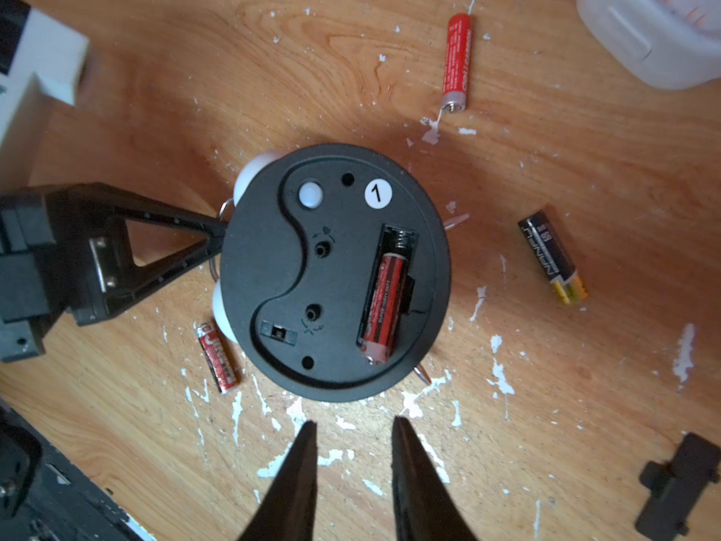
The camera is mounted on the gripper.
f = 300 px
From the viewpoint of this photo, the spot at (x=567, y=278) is 16 cm away.
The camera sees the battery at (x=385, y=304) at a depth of 14 cm.
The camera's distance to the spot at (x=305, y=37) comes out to 21 cm.
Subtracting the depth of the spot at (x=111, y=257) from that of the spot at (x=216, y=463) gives 7 cm.
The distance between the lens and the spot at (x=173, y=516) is 24 cm.
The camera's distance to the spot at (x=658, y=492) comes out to 16 cm.
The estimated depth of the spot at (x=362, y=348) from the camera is 14 cm.
